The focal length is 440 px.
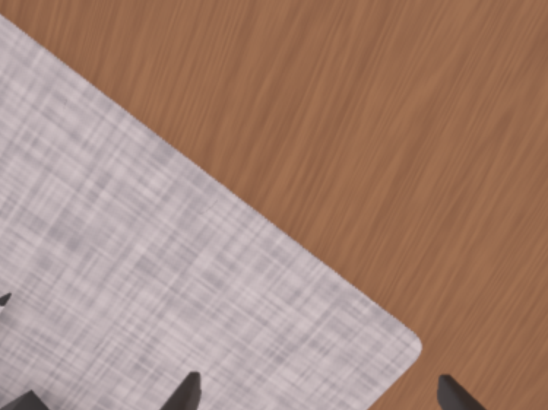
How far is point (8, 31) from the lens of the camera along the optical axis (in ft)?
0.721

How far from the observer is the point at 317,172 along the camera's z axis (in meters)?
0.230

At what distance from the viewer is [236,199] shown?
231 millimetres

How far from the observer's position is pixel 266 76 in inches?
8.74

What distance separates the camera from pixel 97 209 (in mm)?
235

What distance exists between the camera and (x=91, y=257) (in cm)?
24.0
